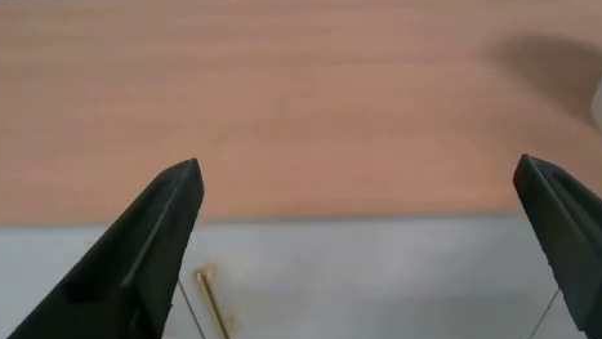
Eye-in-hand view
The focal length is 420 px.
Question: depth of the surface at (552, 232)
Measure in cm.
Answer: 10.2 centimetres

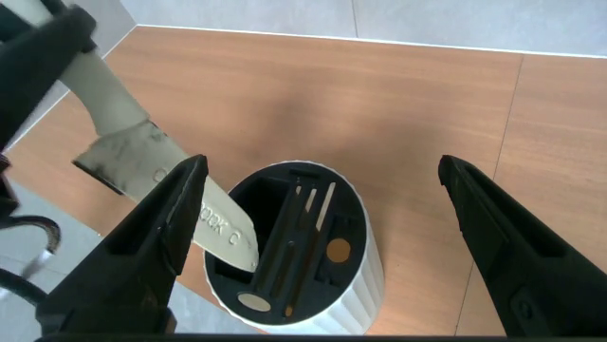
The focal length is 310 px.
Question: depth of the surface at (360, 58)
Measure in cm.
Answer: 66.3 centimetres

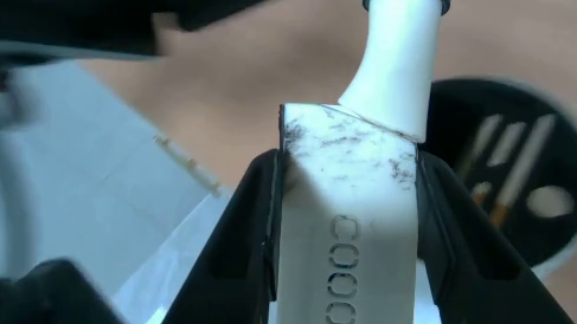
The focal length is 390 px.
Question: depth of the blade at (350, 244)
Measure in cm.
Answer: 12.3 centimetres

